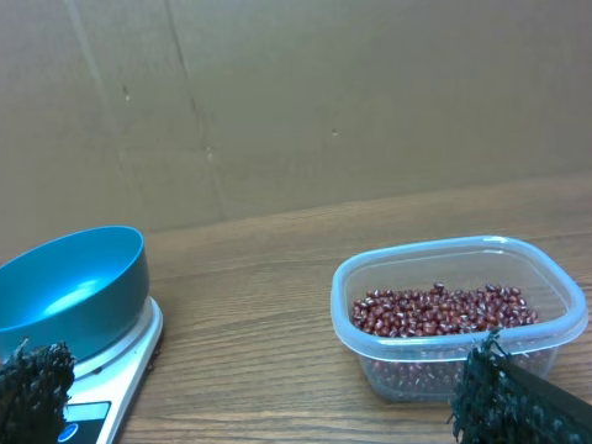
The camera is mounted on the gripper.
Fingertips to the blue bowl located at (65, 294): how far? Roughly is fine. -> 42 centimetres
how far is the white scale located at (109, 375) off the gripper centerline, left or right? Roughly is fine. -> 14 centimetres to the left
Would the gripper still be short of the white scale located at (109, 375) after advancing 40 centimetres in the direction it points? -> no
